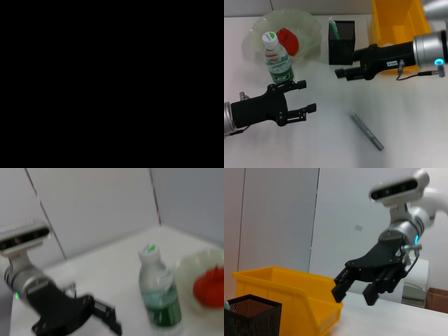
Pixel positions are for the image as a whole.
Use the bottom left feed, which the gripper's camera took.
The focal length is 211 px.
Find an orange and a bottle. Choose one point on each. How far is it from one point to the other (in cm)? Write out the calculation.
Orange: at (210, 288), depth ~ 39.2 cm
Bottle: at (159, 301), depth ~ 33.8 cm
Difference across the image ~ 10.5 cm
Depth difference = 39.2 - 33.8 = 5.4 cm
Straight-line distance = sqrt(difference across the image**2 + depth difference**2) = sqrt(10.5**2 + 5.4**2) = 11.8 cm
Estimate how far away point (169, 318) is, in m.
0.355
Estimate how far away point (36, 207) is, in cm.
71.7
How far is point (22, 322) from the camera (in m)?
0.529
